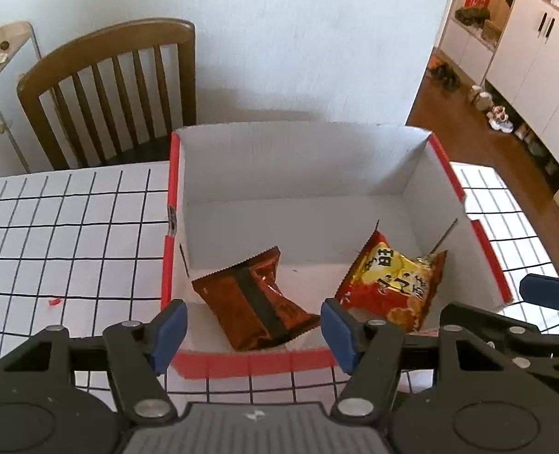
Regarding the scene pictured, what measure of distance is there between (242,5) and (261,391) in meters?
0.940

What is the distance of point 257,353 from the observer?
199mm

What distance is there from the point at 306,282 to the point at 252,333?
9.6 centimetres

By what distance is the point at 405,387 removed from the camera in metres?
0.297

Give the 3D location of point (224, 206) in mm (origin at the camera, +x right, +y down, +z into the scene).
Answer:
(-64, -23, 397)

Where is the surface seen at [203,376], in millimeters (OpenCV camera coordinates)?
(-62, 126, 267)

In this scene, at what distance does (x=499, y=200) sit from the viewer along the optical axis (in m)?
0.465

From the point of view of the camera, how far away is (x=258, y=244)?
0.375 metres

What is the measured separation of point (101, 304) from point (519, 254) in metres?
0.536

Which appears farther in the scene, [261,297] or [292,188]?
[292,188]

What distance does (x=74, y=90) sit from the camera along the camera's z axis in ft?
2.228

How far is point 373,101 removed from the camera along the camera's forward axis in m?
1.192

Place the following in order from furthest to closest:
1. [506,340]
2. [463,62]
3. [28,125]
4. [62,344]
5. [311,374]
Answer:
[463,62]
[28,125]
[311,374]
[506,340]
[62,344]

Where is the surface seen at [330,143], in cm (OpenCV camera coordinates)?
(5.5, -8.8, 35.6)

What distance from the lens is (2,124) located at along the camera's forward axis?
23.43 inches

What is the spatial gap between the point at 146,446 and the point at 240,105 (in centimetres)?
115.9

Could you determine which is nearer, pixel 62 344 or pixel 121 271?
pixel 62 344

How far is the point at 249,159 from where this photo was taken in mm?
356

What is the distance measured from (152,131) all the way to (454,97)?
215.5cm

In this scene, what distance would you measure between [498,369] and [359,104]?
1247 millimetres

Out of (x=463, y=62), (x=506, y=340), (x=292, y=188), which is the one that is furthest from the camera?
(x=463, y=62)

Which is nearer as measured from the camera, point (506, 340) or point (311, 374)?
point (506, 340)

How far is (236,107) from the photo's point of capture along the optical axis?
111.2cm
